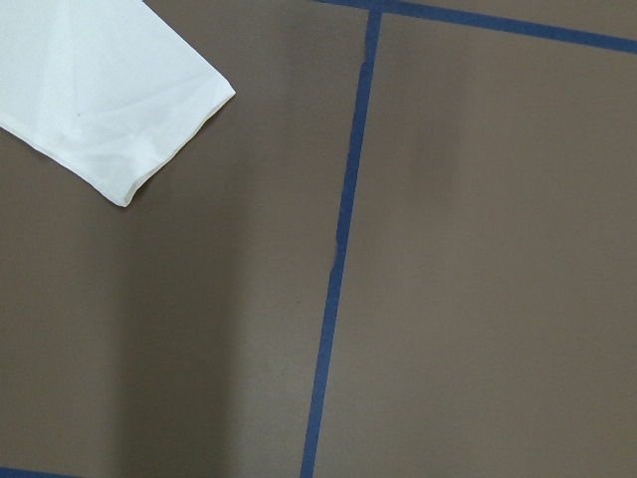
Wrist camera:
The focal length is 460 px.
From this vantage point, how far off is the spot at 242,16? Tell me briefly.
The depth of the spot at 242,16 is 13.5 in.
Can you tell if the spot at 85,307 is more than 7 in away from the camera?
Yes.
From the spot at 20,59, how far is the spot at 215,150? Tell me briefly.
The spot at 215,150 lies at a distance from the spot at 20,59 of about 6.2 in.
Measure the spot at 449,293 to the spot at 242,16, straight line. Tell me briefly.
The estimated distance from the spot at 242,16 to the spot at 449,293 is 10.4 in.
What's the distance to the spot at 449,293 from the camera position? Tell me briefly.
The camera is separated from the spot at 449,293 by 14.1 in.
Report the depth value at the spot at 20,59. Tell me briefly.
The estimated depth of the spot at 20,59 from the camera is 13.4 in.
